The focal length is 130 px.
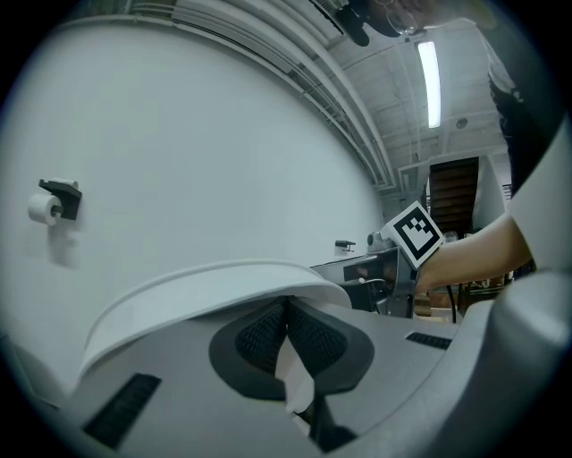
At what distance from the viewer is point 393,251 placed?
132 millimetres

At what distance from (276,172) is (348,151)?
166.3cm

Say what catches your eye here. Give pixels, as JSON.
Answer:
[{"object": "lid", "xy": [206, 291]}]

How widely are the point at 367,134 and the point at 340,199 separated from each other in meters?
1.20

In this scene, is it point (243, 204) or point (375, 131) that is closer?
point (243, 204)

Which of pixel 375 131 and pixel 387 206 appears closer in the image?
pixel 375 131

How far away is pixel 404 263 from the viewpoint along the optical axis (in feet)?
0.40

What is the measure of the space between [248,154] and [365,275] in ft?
2.43

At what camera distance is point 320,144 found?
1.22 m

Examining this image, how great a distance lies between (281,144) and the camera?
841mm

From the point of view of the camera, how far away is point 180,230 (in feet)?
1.41

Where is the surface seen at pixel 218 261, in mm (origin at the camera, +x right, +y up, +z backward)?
(-264, -135, -510)

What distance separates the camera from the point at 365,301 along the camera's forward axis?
0.18 metres

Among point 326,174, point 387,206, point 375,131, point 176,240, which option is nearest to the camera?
point 176,240

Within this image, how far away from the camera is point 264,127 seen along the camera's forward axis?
746 millimetres

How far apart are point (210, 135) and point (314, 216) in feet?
2.71

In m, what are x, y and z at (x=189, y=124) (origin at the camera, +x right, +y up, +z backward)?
(-0.425, 0.472, -0.450)

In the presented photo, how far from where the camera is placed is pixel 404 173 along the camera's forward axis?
84.36 inches
